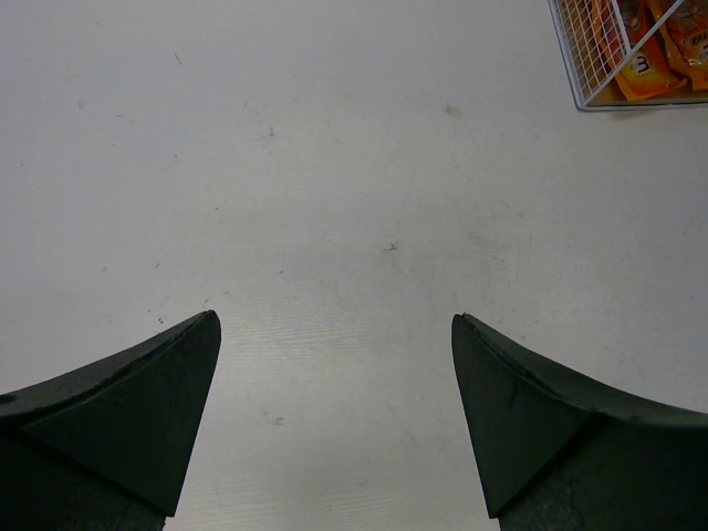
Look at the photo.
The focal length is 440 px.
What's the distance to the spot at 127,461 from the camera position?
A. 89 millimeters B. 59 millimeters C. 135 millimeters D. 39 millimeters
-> A.
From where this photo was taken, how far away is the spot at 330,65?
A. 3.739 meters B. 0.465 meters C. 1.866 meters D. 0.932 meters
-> B.
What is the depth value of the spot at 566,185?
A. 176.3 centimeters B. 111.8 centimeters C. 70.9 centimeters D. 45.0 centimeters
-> D.
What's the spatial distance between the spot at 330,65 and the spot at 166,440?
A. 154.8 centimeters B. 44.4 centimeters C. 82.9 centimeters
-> B.
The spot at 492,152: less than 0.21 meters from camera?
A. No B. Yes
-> A.
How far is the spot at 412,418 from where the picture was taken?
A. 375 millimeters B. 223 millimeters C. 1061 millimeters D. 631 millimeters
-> A.
